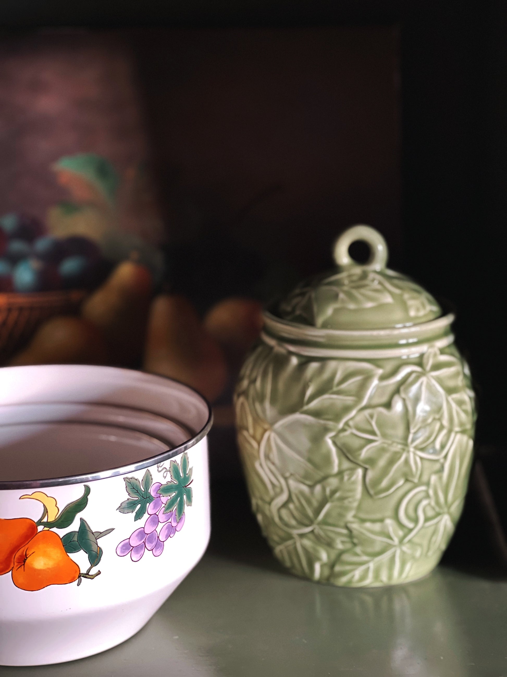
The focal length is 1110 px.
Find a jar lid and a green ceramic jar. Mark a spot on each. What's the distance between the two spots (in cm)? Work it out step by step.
Jar lid: pixel (359, 291), depth ≈ 77.2 cm
Green ceramic jar: pixel (356, 426), depth ≈ 74.7 cm
Offset in the image plane ≈ 9.2 cm
Depth offset = 77.2 − 74.7 = 2.5 cm
Distance = √(offset in the image plane² + depth offset²) = √(9.2² + 2.5²) = 9.5 cm
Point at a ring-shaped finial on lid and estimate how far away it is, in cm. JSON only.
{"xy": [365, 238], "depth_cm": 79.2}
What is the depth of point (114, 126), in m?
0.900
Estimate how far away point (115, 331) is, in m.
0.928
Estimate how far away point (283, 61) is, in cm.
89.1
